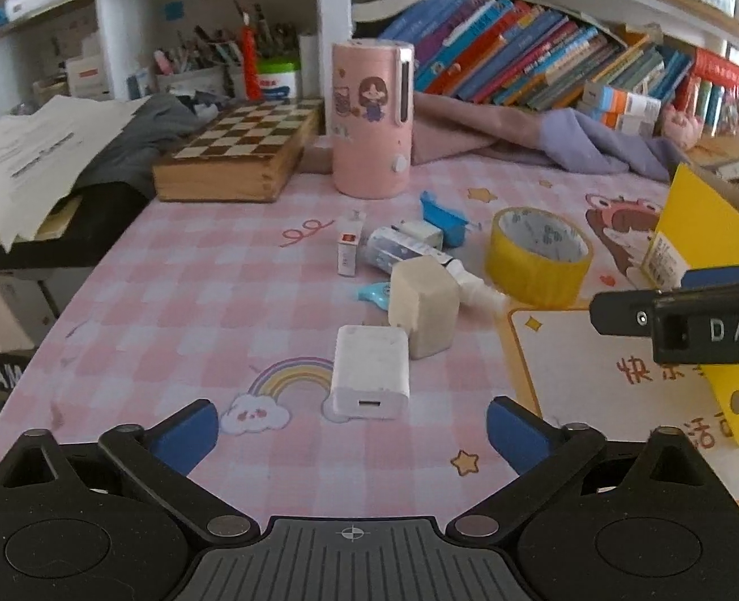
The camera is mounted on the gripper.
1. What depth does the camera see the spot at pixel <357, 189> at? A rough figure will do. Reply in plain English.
The camera is 0.44 m from the spot at pixel <357, 189>.
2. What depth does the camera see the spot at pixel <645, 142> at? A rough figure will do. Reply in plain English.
The camera is 0.57 m from the spot at pixel <645, 142>.
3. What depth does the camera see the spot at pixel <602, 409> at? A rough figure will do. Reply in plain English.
The camera is 0.24 m from the spot at pixel <602, 409>.
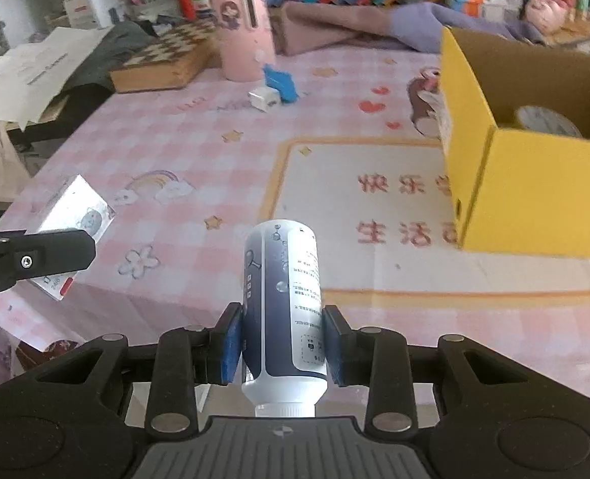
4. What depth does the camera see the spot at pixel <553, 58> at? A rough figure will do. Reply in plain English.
The camera is 0.32 m from the spot at pixel <553, 58>.
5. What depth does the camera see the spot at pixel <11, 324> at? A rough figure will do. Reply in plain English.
The camera is 0.43 m from the spot at pixel <11, 324>.
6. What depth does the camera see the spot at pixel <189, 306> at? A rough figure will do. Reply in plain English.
The camera is 0.28 m from the spot at pixel <189, 306>.
